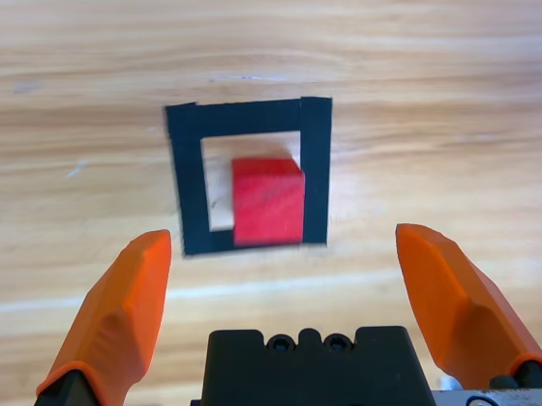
**I'm about to grab the red cube. How wide is it (centimeters)?**
Looks like 3.9 cm.

**Say the depth of the red cube. In centimeters, please.**
That's 21.1 cm.

**Can you tell how far the black tape is from the camera (centimeters)?**
23.8 cm, roughly.

